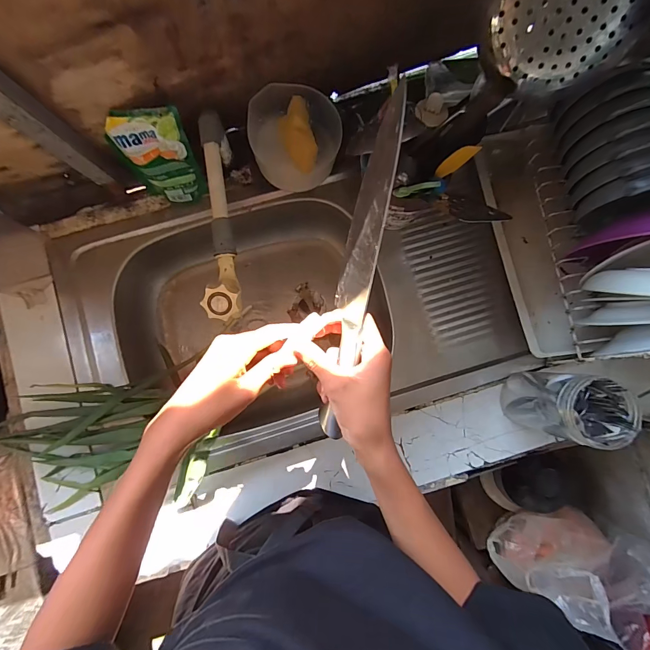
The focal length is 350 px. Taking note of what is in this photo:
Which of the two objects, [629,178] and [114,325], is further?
[114,325]

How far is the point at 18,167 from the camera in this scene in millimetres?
555

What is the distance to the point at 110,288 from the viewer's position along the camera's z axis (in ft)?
2.048

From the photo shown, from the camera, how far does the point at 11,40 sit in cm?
35.9

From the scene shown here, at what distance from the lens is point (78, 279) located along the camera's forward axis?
622 millimetres

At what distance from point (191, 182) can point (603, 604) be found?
1047mm

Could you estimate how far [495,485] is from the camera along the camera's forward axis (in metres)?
0.879

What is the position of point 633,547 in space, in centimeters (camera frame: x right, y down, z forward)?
(63.1, 45.4, 72.1)

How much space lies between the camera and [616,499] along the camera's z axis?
0.899 meters

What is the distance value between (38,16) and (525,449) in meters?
0.832

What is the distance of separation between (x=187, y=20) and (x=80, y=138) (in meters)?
0.249

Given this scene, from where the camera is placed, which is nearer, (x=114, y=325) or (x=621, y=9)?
(x=621, y=9)

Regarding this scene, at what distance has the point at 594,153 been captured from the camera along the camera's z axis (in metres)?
0.465

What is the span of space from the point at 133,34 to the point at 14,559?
963 millimetres

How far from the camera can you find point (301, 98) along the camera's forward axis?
559 millimetres

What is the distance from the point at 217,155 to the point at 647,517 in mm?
1181

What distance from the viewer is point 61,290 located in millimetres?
613

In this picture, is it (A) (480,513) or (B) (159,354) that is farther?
(A) (480,513)

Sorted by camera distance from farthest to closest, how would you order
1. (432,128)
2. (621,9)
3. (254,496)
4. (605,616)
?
(605,616) > (254,496) > (432,128) > (621,9)

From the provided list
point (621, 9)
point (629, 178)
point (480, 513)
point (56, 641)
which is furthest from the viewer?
point (480, 513)

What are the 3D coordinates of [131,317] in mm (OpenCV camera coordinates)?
(-358, -15, 651)

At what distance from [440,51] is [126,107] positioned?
1.682 ft

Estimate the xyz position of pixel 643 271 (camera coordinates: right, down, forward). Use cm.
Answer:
(40.6, -6.8, 45.0)
